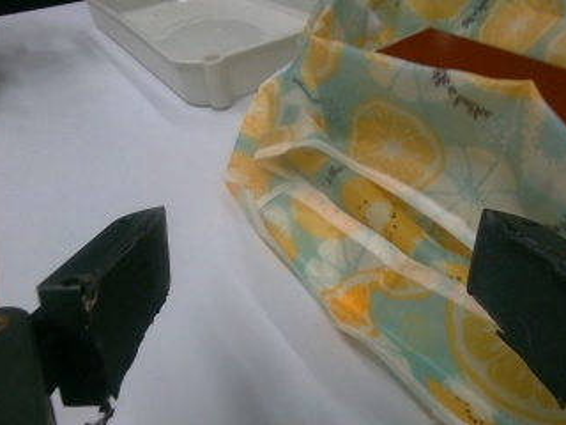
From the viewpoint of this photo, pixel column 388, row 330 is 14.5 cm away.
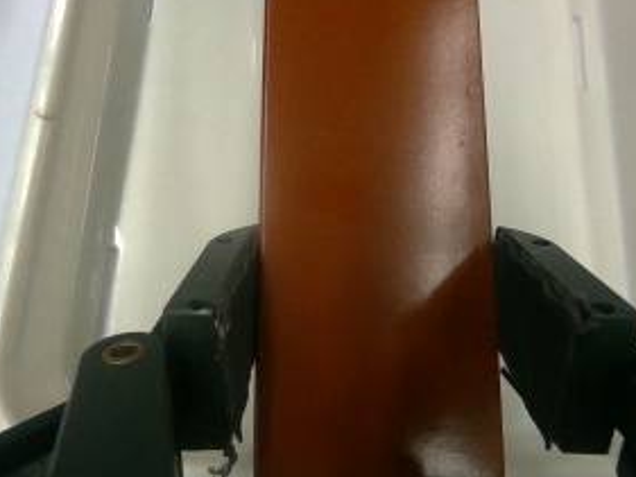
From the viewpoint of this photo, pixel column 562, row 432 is 7.1 cm away.
